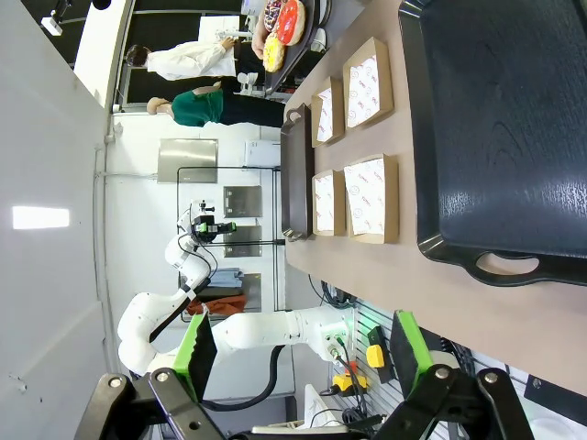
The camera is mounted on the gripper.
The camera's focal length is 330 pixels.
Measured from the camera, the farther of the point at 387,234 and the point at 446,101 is the point at 387,234.
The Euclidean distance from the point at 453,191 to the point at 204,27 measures 3510 mm.
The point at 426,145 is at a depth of 414 mm.
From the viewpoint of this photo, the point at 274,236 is 4428 mm away.
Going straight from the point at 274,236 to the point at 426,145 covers 4049 mm.
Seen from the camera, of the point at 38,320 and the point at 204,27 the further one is the point at 204,27.
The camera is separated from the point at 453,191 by 381 mm.
